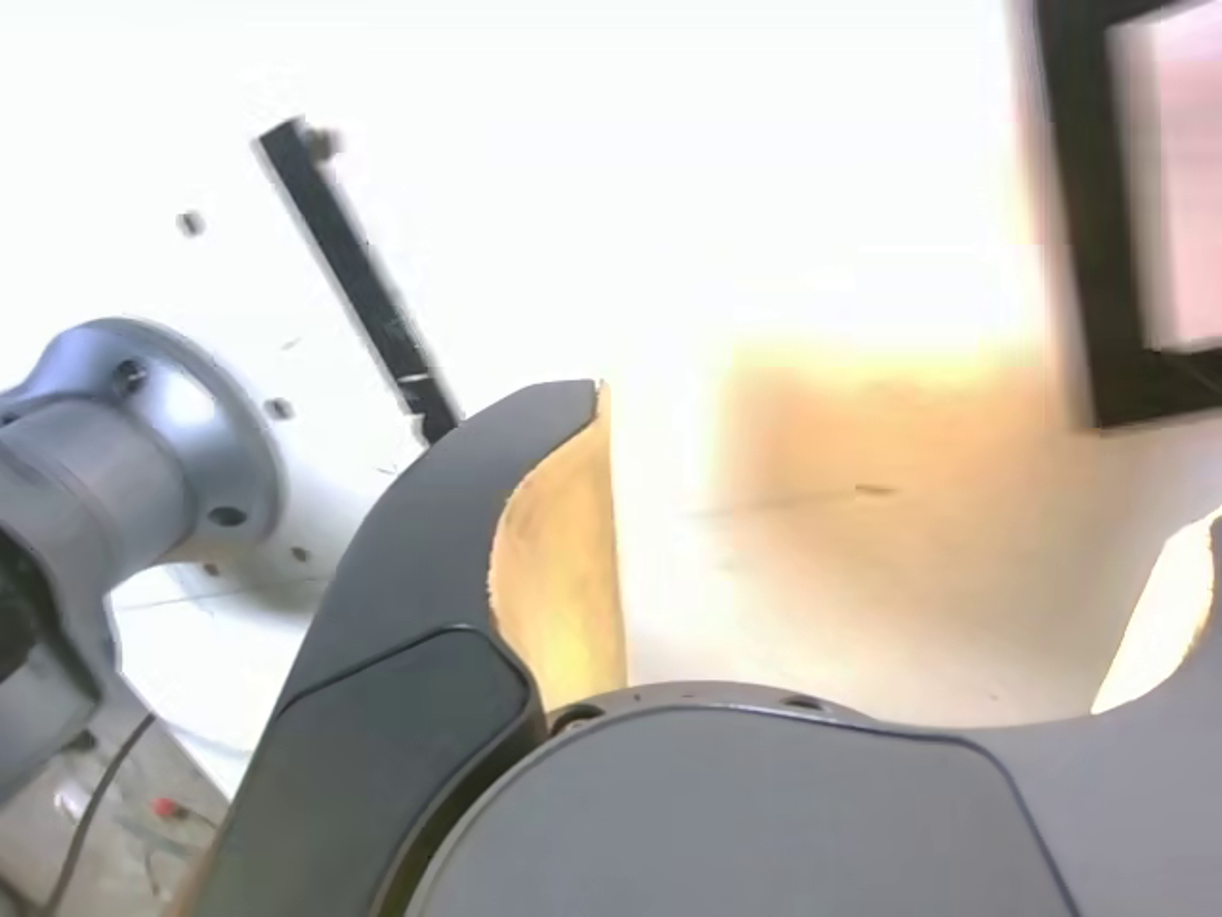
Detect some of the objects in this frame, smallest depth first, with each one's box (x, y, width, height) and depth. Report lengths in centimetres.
- black picture frame: [1035, 0, 187, 428]; 17.6 cm
- black metal bar: [258, 118, 202, 325]; 21.6 cm

